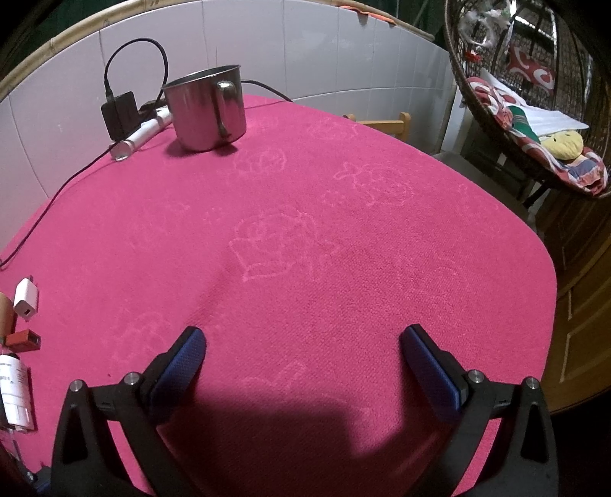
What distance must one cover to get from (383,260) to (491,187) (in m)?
1.353

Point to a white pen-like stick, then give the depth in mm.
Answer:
(143, 134), 259 mm

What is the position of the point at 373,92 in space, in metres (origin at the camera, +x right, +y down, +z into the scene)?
(0.272, -0.636, 0.710)

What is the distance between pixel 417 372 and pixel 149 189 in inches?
10.51

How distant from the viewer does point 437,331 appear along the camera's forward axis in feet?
0.370

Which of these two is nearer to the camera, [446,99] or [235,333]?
[235,333]

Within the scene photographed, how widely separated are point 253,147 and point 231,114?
4.5 centimetres

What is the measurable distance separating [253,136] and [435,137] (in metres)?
1.742

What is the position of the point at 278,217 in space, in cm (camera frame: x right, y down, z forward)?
(-1.7, -2.9, 16.6)

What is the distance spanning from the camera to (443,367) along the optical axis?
7.2 cm

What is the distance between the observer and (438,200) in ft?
0.572

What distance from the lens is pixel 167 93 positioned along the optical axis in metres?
0.173

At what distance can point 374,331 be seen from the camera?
117 mm

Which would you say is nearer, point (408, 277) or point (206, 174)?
point (408, 277)

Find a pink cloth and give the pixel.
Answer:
[306,237]

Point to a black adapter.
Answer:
(120,115)

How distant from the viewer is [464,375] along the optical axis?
65 millimetres

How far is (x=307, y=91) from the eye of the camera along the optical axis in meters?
0.541

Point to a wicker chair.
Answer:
(535, 115)

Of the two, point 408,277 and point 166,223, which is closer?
point 408,277

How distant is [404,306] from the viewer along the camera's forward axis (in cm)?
12.4
